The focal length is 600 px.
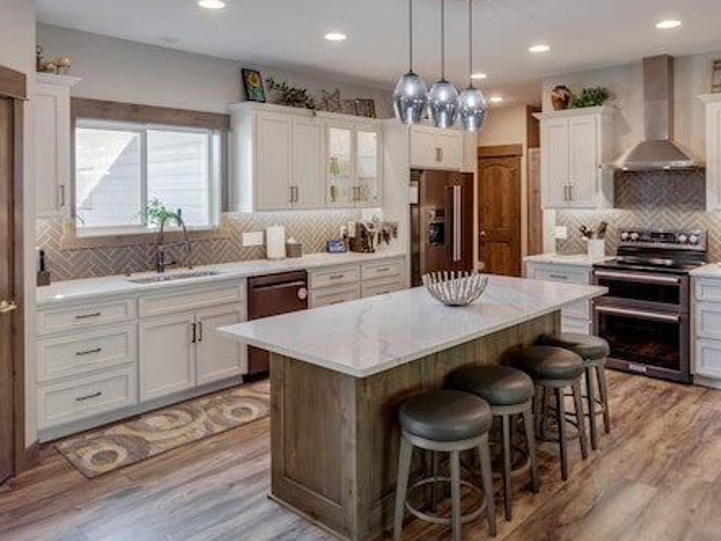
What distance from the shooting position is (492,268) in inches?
339

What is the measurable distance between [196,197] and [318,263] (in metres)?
1.19

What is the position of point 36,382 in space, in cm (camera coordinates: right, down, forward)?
(-190, 65, 363)

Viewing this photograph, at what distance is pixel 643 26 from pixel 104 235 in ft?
13.9

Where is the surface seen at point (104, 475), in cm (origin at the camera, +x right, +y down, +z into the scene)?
(-140, 111, 339)

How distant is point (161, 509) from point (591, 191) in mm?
4361

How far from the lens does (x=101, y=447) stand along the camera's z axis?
3.74m

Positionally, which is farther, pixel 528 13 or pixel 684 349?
pixel 684 349

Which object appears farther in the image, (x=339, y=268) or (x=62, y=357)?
(x=339, y=268)

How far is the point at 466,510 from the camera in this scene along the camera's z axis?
2.93 m

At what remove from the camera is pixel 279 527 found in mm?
2828

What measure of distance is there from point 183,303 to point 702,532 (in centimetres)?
339

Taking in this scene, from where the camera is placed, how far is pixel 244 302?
477cm

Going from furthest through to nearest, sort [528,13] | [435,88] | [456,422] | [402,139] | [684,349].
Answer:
[402,139], [684,349], [528,13], [435,88], [456,422]

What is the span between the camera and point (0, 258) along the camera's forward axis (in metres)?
3.20

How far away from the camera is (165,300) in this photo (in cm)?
428

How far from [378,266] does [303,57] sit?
2.04m

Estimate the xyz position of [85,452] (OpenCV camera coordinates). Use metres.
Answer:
(-1.63, 1.07, 3.67)

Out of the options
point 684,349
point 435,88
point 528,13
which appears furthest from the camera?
point 684,349

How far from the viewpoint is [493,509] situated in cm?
270

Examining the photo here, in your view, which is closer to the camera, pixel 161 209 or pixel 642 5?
pixel 642 5

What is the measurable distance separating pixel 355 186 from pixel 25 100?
3.23 metres

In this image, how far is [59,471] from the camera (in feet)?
11.3
